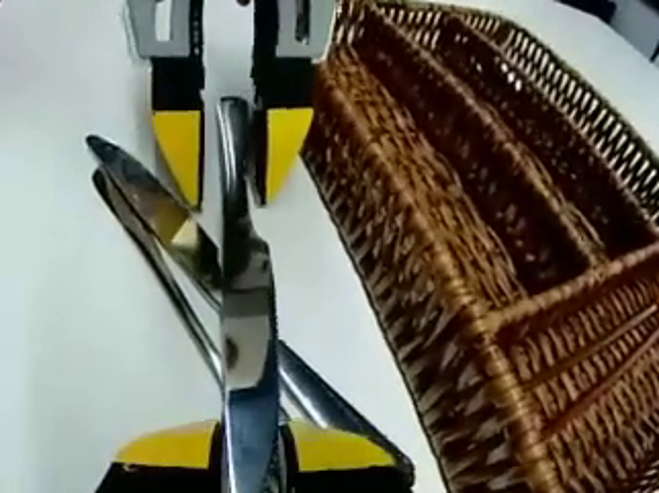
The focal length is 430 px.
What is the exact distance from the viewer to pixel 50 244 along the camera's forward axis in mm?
166

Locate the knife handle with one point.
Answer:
(232, 183)

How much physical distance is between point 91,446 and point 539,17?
2.580 feet

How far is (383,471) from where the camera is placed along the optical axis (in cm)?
8.2

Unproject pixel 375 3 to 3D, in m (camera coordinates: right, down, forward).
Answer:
(0.043, -0.183, 0.292)

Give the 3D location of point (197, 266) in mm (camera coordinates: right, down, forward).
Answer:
(-54, 9, 174)

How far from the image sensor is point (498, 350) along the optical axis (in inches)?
4.90

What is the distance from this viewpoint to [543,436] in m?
0.159

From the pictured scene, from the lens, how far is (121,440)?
12.6 centimetres

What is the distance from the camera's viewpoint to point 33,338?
0.455 ft

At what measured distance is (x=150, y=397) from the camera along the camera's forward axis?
13.9cm

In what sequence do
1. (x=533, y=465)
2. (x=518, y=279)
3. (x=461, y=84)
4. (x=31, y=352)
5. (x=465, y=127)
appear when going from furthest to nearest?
(x=461, y=84) → (x=465, y=127) → (x=518, y=279) → (x=31, y=352) → (x=533, y=465)

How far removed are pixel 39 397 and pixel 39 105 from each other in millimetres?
195

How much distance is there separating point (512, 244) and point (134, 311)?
7.16 inches

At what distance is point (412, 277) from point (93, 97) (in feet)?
0.730

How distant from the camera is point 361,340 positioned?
0.572ft

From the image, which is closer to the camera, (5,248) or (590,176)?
(5,248)

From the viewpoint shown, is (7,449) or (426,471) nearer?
(7,449)
